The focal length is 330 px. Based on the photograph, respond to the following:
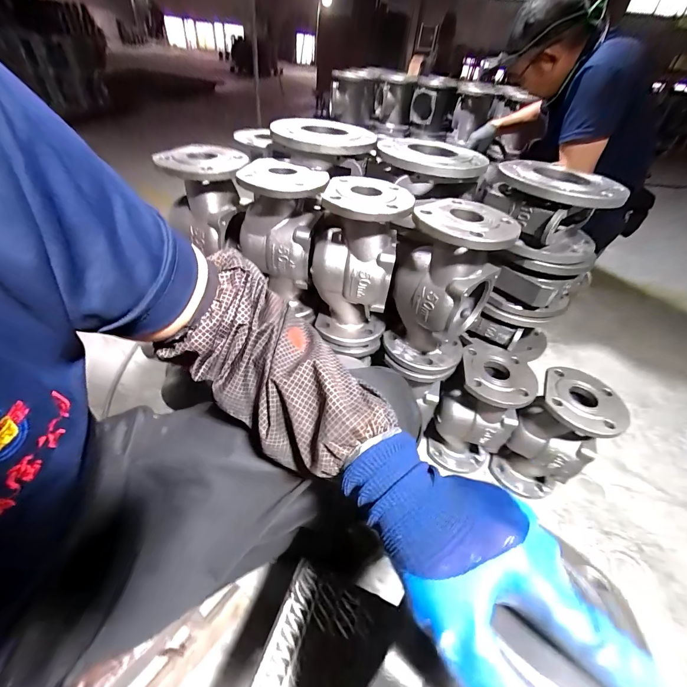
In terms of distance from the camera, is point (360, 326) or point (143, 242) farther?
point (360, 326)

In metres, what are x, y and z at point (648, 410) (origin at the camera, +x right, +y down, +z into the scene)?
(0.907, 0.199, 0.986)

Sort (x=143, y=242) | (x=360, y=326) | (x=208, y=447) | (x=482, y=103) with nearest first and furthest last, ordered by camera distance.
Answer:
1. (x=143, y=242)
2. (x=208, y=447)
3. (x=360, y=326)
4. (x=482, y=103)

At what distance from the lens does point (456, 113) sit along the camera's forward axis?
165.8cm

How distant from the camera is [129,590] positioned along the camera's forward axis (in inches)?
11.49

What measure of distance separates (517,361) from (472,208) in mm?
338

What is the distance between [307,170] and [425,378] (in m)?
0.436

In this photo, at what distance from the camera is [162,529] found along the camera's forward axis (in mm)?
307

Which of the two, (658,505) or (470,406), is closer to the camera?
(470,406)

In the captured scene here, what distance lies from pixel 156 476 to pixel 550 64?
1385mm

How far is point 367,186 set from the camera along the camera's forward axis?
0.573m

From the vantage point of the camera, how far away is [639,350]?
1147 mm

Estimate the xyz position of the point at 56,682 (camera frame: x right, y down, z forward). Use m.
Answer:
(-0.223, 0.264, 0.258)

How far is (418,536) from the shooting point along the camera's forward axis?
0.634 ft

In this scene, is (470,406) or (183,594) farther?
(470,406)

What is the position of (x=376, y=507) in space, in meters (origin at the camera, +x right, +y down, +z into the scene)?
(0.021, 0.105, 0.211)

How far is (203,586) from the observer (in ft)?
1.036

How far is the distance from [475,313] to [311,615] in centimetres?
52.3

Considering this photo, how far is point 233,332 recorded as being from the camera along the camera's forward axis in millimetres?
270

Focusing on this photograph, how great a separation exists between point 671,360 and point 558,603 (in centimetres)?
137.4

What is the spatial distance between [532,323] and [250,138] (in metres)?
0.863

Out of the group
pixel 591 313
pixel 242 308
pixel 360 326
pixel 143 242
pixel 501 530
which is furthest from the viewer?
pixel 591 313

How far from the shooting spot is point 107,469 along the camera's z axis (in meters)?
0.311
